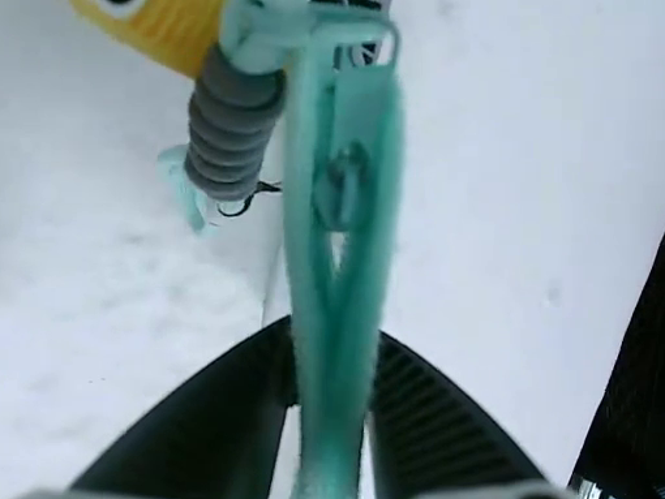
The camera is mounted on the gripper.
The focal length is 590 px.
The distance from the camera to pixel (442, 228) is 38.8 centimetres.
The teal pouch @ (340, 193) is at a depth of 10.7 centimetres.
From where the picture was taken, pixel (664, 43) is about 44.1 centimetres away.
